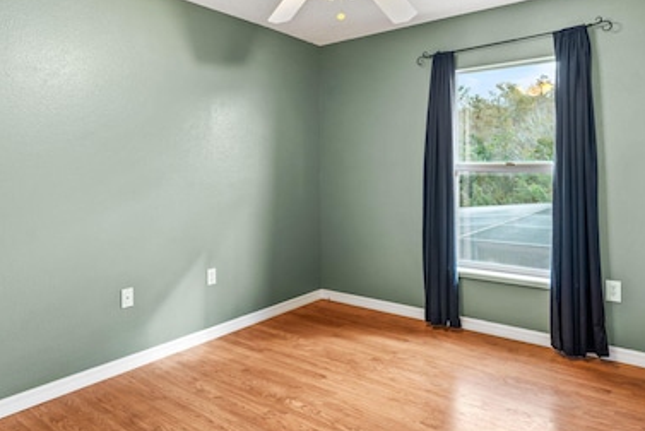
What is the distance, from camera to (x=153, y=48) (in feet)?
10.1

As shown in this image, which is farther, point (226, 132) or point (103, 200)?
point (226, 132)

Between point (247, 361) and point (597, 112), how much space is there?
279 cm

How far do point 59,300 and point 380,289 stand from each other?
246cm

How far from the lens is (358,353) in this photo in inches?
130

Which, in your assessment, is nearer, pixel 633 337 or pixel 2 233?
pixel 2 233

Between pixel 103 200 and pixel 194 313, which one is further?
pixel 194 313

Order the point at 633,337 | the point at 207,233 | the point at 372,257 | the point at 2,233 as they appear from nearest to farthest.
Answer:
1. the point at 2,233
2. the point at 633,337
3. the point at 207,233
4. the point at 372,257

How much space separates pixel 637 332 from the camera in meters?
2.96

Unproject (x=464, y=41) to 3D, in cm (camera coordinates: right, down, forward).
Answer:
(111, -136, 350)

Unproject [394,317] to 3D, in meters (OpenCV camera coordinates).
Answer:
(0.61, 0.83, 4.06)

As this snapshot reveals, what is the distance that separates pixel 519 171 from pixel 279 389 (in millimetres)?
2210

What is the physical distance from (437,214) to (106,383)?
2.50 m

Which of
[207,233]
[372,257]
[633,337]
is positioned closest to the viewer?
[633,337]

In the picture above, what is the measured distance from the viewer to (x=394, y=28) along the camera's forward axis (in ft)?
12.5

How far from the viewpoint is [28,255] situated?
2.64m

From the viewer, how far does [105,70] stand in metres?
2.85

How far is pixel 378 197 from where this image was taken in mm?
4124

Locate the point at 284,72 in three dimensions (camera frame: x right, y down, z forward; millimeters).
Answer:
(-325, -1267, 4043)

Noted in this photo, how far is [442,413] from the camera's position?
253 centimetres

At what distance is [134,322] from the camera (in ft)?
10.3

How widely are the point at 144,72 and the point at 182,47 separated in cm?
36

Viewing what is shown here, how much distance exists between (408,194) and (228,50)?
6.10 feet
